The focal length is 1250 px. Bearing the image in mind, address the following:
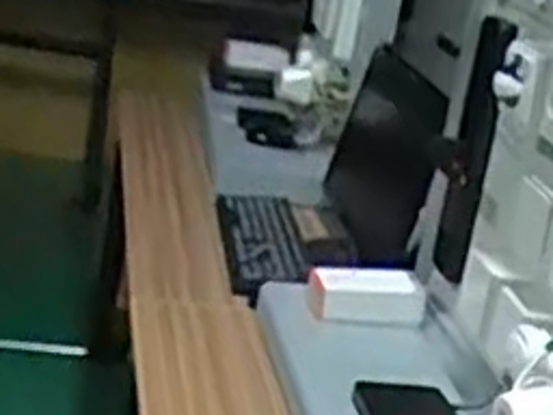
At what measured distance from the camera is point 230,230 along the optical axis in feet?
7.66

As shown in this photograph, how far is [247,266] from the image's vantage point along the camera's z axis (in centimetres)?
216.6

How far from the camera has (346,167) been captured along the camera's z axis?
269.5 cm

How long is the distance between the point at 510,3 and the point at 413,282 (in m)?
0.43

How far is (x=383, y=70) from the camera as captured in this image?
2557mm

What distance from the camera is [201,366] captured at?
1736mm

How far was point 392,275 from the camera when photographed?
1.90m

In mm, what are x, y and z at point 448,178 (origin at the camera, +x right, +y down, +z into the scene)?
(253, -43, 1845)

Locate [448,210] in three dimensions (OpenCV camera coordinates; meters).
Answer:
(0.252, 0.005, 1.833)

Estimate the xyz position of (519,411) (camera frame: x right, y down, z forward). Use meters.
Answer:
(0.240, 0.201, 1.220)

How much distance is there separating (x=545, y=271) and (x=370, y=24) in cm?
130.7

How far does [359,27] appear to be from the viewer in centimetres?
265.3

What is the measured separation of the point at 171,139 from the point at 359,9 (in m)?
0.61

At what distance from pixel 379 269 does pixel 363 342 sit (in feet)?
0.52

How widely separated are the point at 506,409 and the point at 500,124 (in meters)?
0.62

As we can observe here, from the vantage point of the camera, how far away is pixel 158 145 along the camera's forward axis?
113.84 inches

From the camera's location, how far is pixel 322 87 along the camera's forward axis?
285.1 cm

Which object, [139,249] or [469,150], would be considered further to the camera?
[139,249]

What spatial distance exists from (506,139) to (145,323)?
0.63 metres
